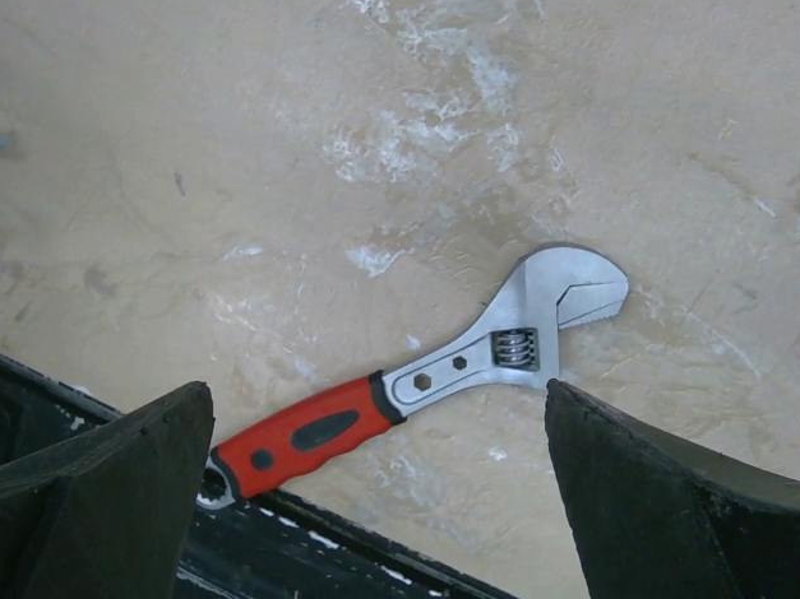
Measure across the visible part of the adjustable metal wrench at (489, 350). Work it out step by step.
Physical size ≈ 22.2 cm
Opposite edges: (249, 498), (619, 270)
Size in pixels = √((619 - 249)² + (498 - 270)²) = 435 px
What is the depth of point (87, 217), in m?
0.31
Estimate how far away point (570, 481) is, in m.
0.12
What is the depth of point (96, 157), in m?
0.30
